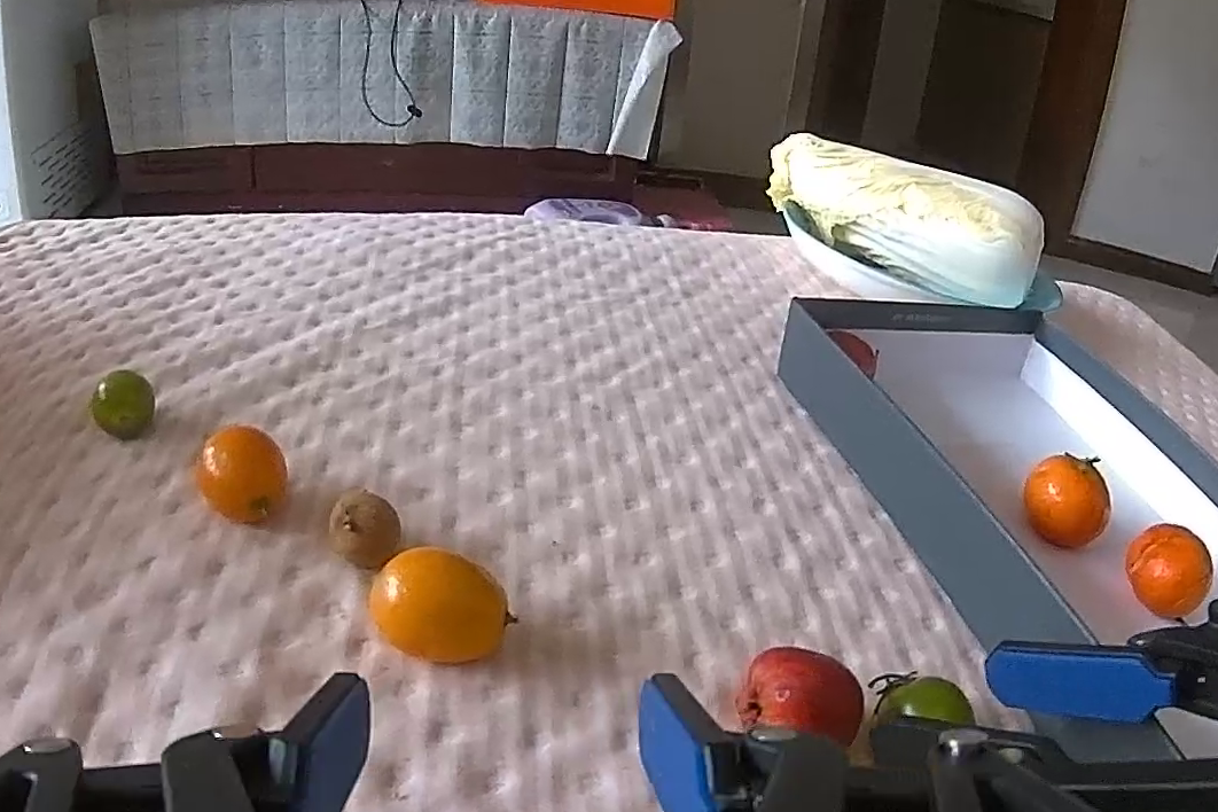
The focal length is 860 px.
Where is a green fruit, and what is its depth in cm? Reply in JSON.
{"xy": [122, 407], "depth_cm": 31.5}
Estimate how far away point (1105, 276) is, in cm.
224.5
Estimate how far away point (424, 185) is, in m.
1.732
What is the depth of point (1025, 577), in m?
0.235
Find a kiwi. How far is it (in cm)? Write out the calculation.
Location: (365, 526)
Edge pixels: (346, 560), (383, 499)
Apparent span = √((383 - 346)² + (560 - 499)²) = 71 px
Real span ≈ 2.3 cm
Distance = focal length · real span / apparent span = 860 · 2.3 / 71 = 27.9 cm
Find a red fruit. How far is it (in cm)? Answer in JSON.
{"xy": [791, 687], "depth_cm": 21.0}
